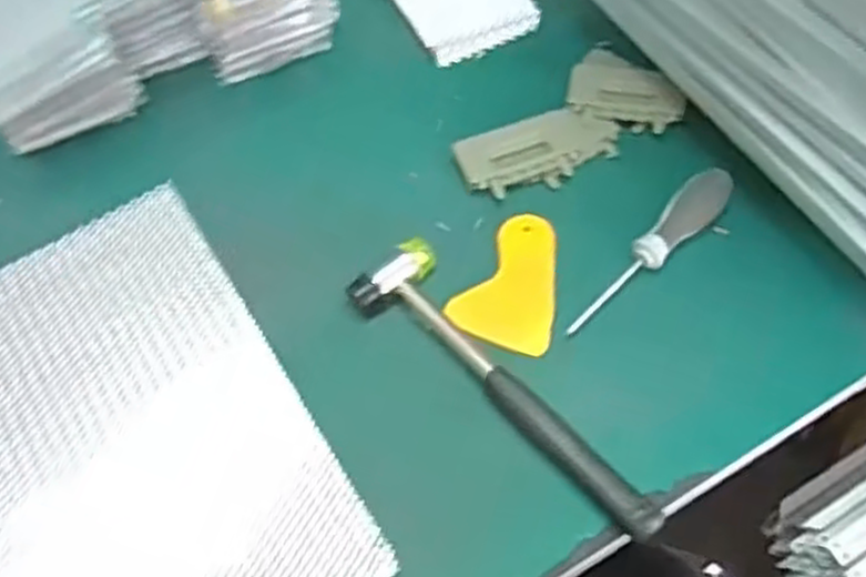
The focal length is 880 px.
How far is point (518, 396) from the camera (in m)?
0.522
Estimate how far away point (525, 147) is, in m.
0.627
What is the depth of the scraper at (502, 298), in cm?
58.7
